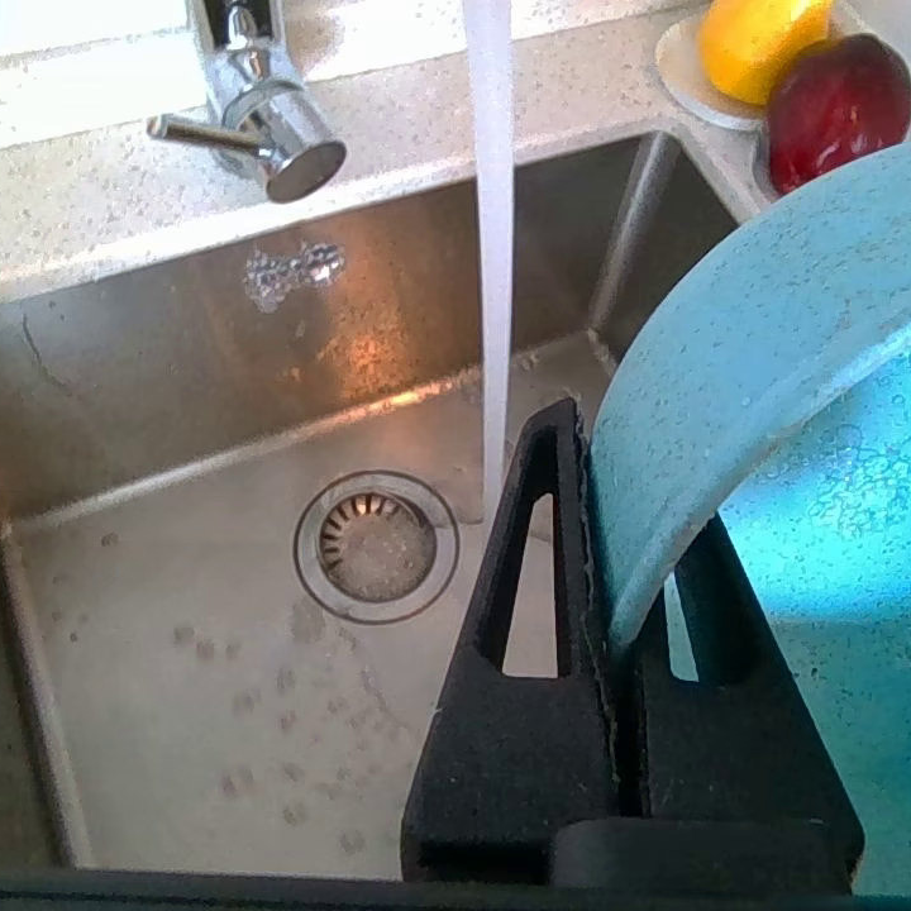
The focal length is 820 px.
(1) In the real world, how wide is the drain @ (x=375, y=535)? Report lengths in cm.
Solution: 11.6 centimetres
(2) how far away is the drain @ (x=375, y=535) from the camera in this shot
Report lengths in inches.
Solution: 23.4 inches
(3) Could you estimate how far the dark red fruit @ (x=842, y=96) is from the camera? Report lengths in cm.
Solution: 45.1 centimetres
